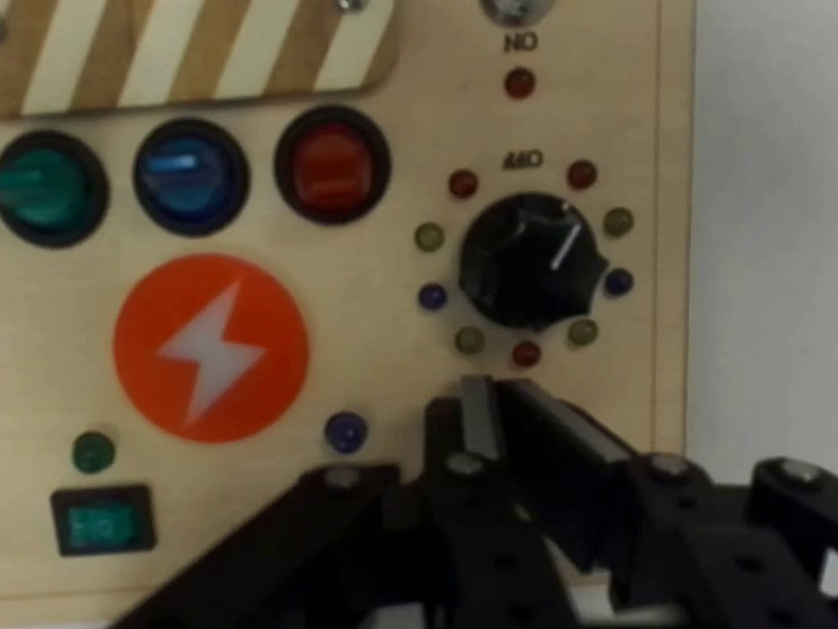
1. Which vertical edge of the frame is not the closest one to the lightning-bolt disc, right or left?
right
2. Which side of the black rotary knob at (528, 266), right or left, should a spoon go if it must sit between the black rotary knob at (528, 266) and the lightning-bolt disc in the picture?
left
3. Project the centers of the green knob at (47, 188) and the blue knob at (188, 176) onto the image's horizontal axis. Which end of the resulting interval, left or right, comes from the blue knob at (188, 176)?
right
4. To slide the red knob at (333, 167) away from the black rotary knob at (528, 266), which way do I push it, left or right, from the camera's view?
left
